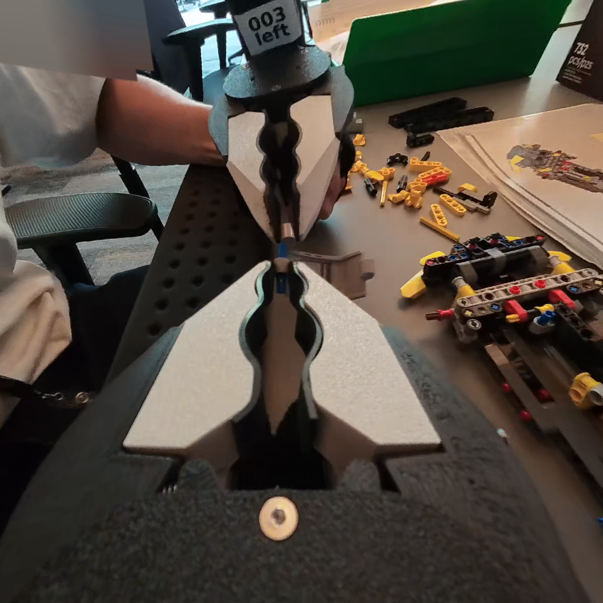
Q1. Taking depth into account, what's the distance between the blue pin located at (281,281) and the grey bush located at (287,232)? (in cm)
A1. Approximately 2.5 centimeters.

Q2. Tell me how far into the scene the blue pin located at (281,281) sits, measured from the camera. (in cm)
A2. Maybe 14.4 centimeters.

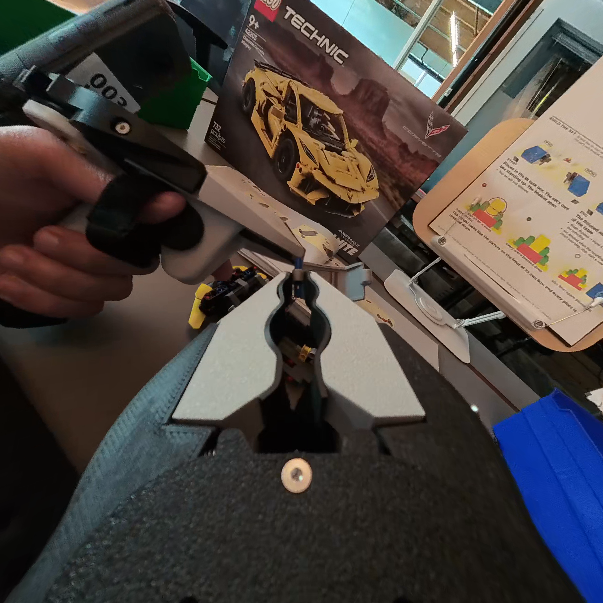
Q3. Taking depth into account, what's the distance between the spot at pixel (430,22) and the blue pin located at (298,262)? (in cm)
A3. Approximately 480.7 centimeters.

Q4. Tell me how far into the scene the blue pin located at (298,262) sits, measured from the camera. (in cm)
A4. Maybe 15.0 centimeters.

